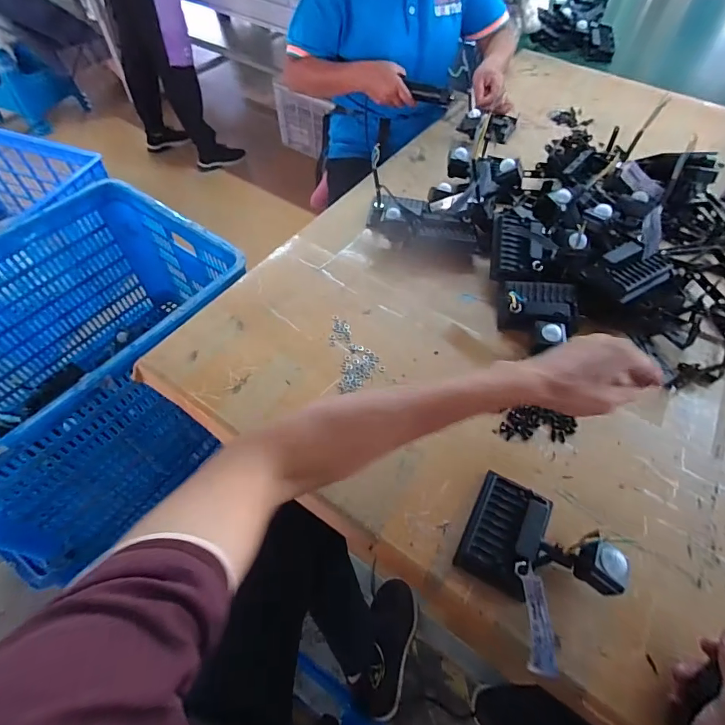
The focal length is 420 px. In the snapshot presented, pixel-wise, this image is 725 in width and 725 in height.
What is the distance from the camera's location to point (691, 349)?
60.9cm

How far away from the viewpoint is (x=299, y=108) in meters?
2.097

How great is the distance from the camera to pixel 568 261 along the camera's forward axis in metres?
0.621

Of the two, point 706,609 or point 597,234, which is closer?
point 706,609

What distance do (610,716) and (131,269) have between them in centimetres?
116.9

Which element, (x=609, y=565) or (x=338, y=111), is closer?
(x=609, y=565)

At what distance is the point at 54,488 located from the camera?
2.253 ft

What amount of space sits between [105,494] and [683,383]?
3.136 feet

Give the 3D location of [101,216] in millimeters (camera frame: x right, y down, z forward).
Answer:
(-568, -318, 922)

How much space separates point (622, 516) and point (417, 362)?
0.288m

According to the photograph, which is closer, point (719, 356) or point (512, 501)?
point (512, 501)

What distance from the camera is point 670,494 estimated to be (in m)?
0.478

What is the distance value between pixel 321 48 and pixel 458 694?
154.2 centimetres

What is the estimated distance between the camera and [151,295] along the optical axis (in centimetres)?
112.2

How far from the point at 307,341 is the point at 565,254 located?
396 mm

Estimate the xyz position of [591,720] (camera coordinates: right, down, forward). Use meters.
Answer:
(0.203, 0.316, 0.375)

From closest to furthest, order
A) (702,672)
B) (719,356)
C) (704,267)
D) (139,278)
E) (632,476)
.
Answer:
1. (702,672)
2. (632,476)
3. (719,356)
4. (704,267)
5. (139,278)

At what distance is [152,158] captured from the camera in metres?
2.306

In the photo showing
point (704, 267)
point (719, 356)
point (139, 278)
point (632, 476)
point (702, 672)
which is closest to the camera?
point (702, 672)

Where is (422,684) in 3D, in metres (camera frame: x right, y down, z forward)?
(0.147, 0.788, 1.038)

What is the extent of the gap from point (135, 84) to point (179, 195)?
1.818 feet

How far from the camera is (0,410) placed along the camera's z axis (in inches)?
37.36

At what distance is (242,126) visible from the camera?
2.368 meters
